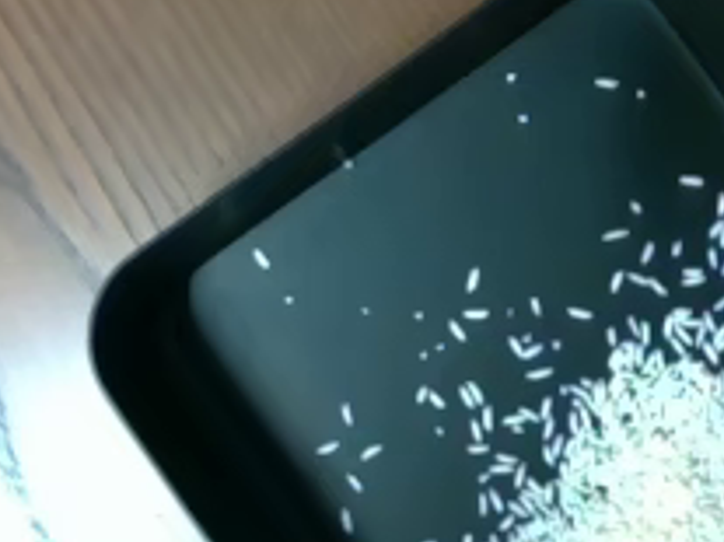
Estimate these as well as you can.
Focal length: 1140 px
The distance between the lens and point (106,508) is 13.0 in.
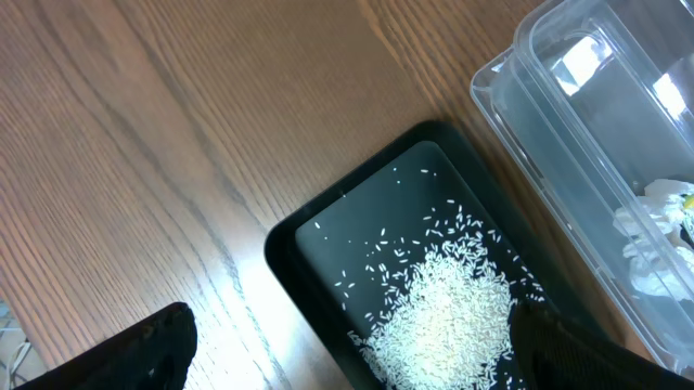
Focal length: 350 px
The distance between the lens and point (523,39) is 8.4 in.
